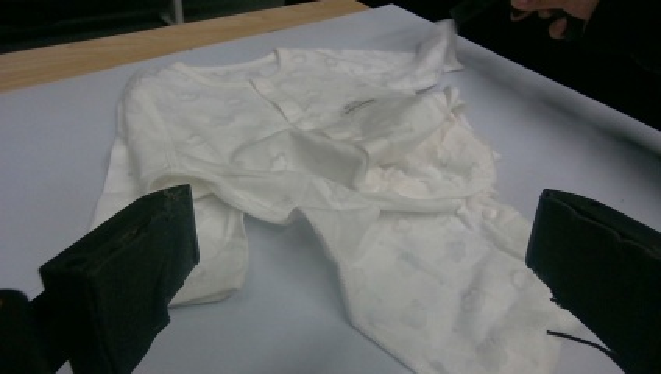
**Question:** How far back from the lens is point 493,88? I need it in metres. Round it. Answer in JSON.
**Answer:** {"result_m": 0.44}

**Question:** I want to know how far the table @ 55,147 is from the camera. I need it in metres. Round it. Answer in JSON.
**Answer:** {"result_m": 0.22}

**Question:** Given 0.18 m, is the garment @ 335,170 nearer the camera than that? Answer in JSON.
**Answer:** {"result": false}

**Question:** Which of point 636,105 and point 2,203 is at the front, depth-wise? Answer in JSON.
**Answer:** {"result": "point 2,203"}

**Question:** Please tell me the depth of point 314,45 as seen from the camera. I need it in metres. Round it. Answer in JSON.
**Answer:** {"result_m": 0.42}

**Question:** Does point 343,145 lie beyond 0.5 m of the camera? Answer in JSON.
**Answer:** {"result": false}

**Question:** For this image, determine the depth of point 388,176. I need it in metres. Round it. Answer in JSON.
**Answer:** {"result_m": 0.25}

